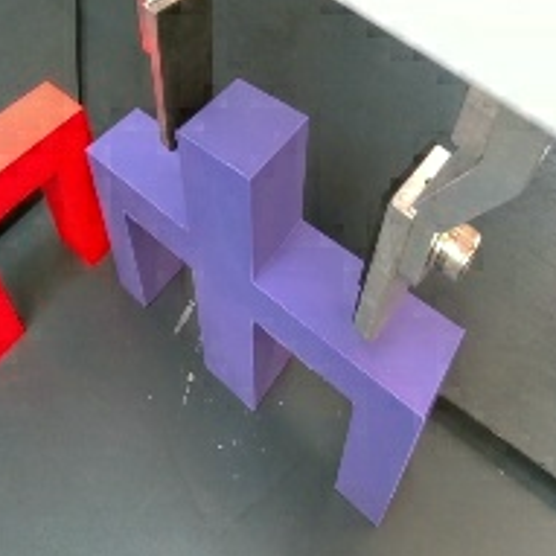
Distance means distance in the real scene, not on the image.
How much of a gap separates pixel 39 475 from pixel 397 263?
0.165m

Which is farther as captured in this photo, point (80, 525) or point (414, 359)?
point (80, 525)

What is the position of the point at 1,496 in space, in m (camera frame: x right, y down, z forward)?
(-0.119, 0.070, 0.183)

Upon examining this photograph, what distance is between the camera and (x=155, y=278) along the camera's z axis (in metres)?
0.234

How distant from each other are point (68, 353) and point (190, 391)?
66 mm

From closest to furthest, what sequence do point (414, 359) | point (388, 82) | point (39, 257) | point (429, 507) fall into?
point (414, 359) → point (429, 507) → point (388, 82) → point (39, 257)

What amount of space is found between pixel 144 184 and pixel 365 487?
0.124 m

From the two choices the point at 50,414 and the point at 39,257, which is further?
the point at 39,257

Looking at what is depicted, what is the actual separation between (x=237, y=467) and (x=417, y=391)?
0.089 meters

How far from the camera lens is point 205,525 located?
0.182 m

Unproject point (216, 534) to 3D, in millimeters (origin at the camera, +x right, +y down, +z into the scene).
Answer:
(-25, 78, 180)

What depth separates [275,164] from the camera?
0.465 feet

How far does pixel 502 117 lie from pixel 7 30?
28.9 cm

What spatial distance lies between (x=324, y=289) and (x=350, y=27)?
11.4 cm

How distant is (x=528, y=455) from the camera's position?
19.4 cm

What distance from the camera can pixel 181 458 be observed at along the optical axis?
196 mm

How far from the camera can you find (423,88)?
0.210 metres

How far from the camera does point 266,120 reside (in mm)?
147

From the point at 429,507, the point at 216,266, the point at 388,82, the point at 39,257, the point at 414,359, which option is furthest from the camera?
the point at 39,257

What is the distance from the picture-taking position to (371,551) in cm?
18.0

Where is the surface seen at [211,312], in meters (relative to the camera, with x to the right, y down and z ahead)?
(-0.028, 0.011, 0.189)

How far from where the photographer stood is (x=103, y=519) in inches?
7.11

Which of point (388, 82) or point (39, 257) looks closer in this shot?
point (388, 82)
